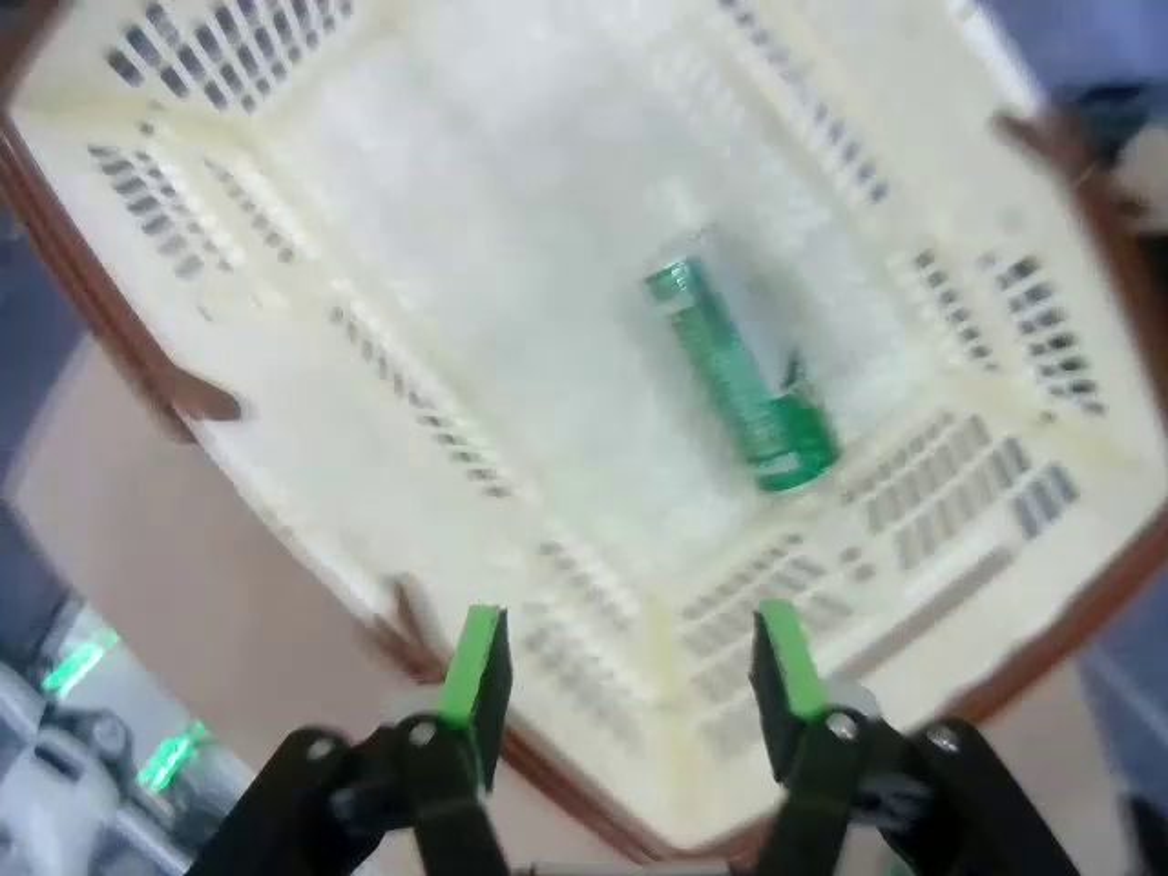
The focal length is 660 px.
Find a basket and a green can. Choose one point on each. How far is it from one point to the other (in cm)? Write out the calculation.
Basket: pixel (375, 218), depth ≈ 33.4 cm
Green can: pixel (743, 356), depth ≈ 30.0 cm
Offset across the image ≈ 20.5 cm
Depth offset = 33.4 − 30.0 = 3.4 cm
Distance = √(offset across the image² + depth offset²) = √(20.5² + 3.4²) = 20.8 cm
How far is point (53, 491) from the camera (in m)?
0.40
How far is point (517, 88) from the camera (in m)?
0.31
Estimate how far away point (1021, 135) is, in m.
0.14
